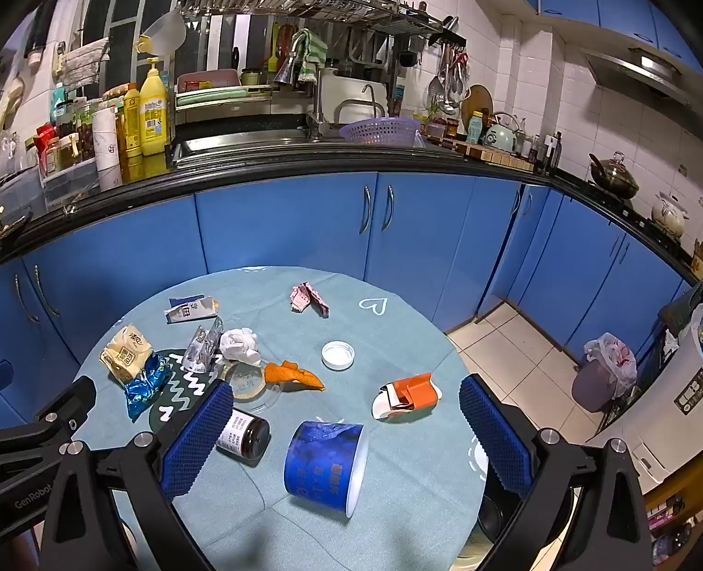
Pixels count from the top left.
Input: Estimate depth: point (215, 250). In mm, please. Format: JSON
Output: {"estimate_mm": 479}
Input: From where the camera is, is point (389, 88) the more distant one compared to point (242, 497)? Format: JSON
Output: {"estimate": true}
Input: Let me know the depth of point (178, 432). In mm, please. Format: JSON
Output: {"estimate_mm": 65}
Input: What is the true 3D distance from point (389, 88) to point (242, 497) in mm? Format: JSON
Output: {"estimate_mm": 1292}
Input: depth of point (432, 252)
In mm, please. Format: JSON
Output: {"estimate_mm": 845}
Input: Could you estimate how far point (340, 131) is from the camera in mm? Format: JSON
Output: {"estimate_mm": 755}
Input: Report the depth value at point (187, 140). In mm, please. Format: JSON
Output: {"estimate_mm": 714}
